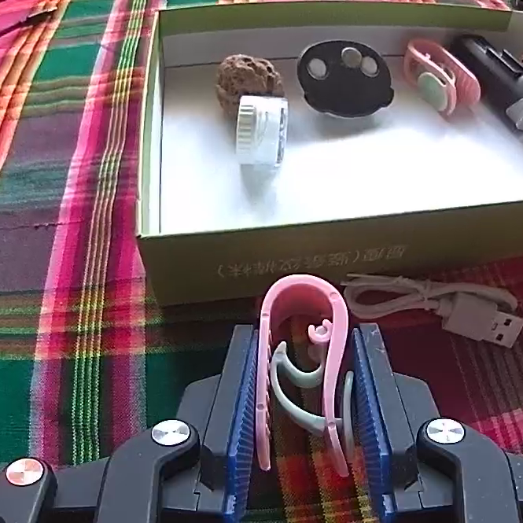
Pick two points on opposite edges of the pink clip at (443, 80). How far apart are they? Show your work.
True size ≈ 4.6 cm
Opposite edges: (407, 45), (471, 107)
Apparent size = √((471 - 407)² + (107 - 45)²) = 89 px
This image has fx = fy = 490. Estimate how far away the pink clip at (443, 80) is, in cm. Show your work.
Depth = focal length × true size / apparent size = 490 × 4.6 / 89 = 25.3 cm
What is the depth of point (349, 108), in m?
0.217
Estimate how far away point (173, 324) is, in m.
0.152
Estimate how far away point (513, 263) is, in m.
0.177
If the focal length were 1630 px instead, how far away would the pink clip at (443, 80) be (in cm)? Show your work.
Depth = focal length × true size / apparent size = 1630 × 4.6 / 89 = 84.2 cm
